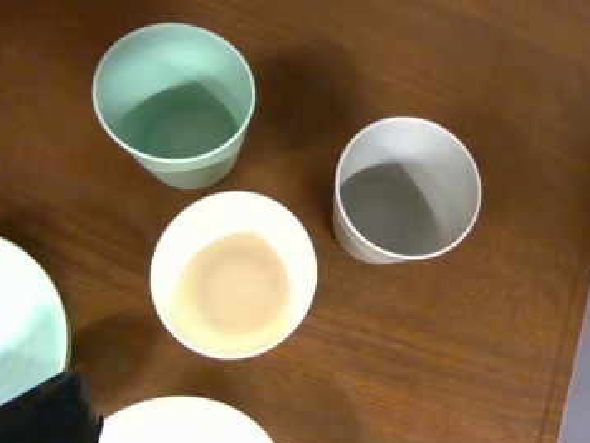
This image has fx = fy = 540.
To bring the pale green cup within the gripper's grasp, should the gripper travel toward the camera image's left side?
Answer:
yes
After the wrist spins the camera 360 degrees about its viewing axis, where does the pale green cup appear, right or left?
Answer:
left
